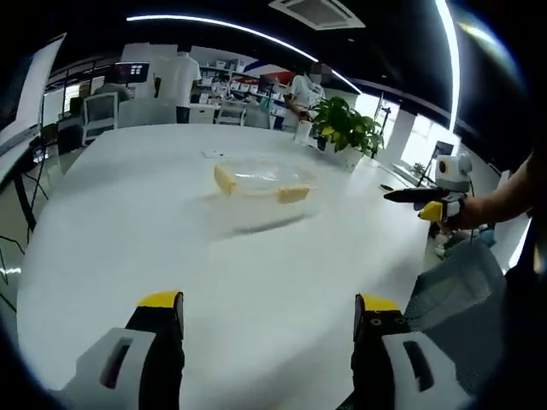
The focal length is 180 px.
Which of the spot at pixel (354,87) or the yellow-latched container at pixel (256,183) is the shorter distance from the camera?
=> the yellow-latched container at pixel (256,183)
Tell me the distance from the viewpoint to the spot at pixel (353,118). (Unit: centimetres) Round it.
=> 68 cm
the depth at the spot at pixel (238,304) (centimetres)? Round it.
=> 18 cm
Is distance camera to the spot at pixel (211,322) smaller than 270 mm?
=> yep
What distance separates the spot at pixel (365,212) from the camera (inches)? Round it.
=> 18 in
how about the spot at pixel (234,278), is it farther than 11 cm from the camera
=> yep
